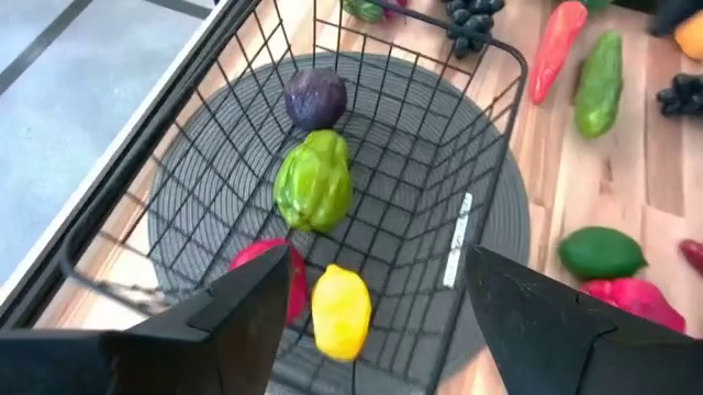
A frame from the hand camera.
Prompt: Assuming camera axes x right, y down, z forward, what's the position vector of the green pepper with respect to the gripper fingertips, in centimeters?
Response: (-4.1, -3.4, 17.9)

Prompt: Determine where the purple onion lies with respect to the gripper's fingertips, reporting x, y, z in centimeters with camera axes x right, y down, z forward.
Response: (-4.5, -11.4, 22.0)

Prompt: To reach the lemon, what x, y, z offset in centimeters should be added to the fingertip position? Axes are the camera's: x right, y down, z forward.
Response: (-1.9, 6.5, 15.6)

